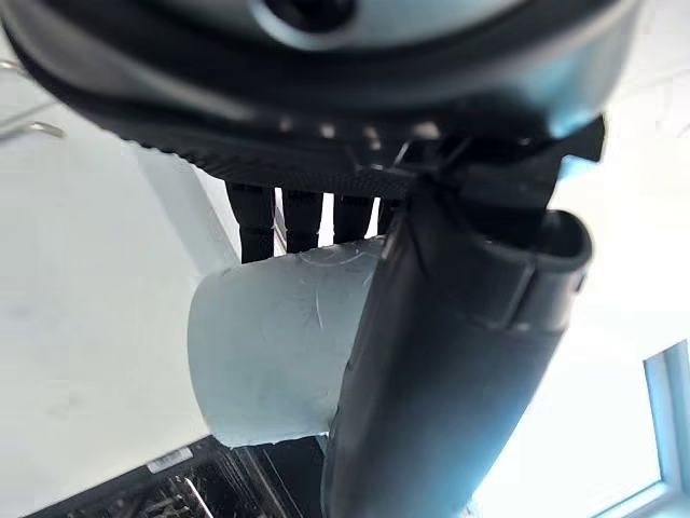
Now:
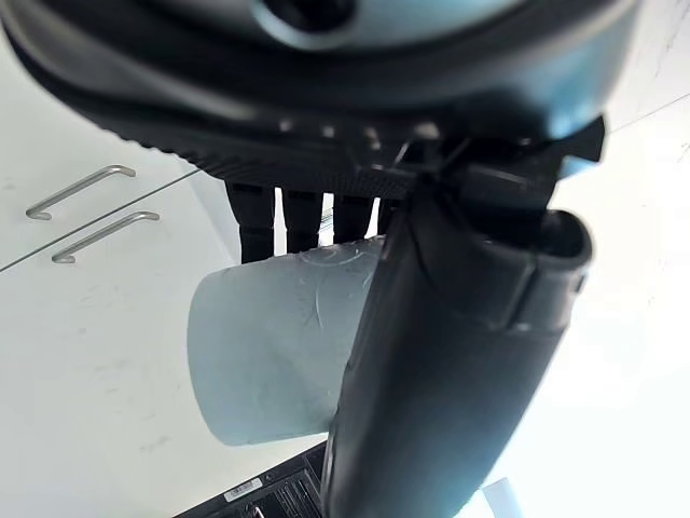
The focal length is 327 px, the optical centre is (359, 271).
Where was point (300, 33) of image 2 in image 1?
on the gripper
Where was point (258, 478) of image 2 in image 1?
[187, 448]
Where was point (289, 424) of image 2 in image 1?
moved
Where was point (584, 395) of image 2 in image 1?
hidden
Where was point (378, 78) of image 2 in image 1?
on the gripper
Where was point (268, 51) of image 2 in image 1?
on the gripper
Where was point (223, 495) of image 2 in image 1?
[146, 467]
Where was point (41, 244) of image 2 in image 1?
out of view
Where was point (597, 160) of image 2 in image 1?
on the gripper
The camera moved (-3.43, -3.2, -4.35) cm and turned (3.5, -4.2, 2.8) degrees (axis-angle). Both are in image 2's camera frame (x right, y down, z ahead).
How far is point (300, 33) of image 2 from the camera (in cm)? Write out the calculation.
Match in image 1: it moves with the camera, so can't triangulate
Estimated depth ≈ 4.2 cm
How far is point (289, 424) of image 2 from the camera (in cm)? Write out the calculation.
Match in image 1: it moved, so can't triangulate
Estimated depth ≈ 9.6 cm
